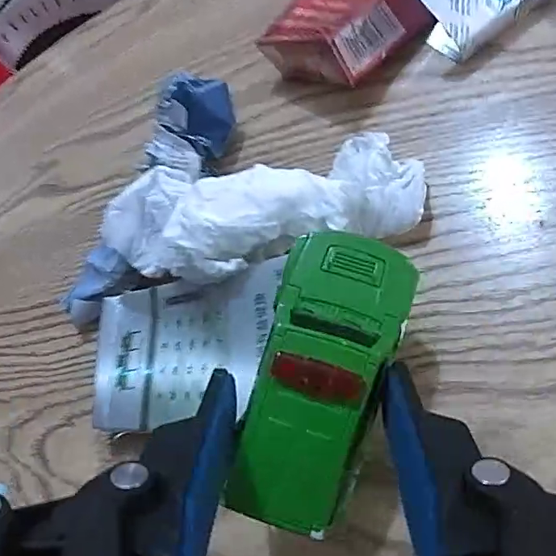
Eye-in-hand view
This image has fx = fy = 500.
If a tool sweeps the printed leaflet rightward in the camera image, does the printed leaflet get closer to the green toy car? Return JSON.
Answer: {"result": "yes"}
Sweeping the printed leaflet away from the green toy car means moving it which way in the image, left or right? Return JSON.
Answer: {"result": "left"}
